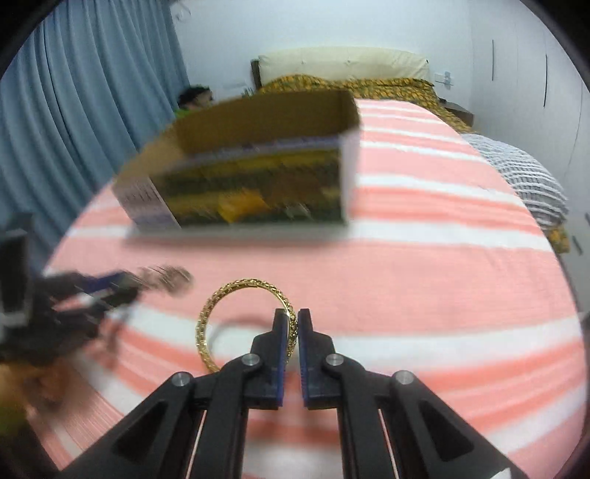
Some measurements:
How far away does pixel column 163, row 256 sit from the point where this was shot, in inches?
7.7
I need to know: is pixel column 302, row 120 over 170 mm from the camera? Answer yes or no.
Yes
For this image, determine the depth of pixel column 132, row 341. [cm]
13.9
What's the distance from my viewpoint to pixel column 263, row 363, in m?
0.074
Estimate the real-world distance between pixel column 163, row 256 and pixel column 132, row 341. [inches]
3.5
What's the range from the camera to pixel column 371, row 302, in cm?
13.6
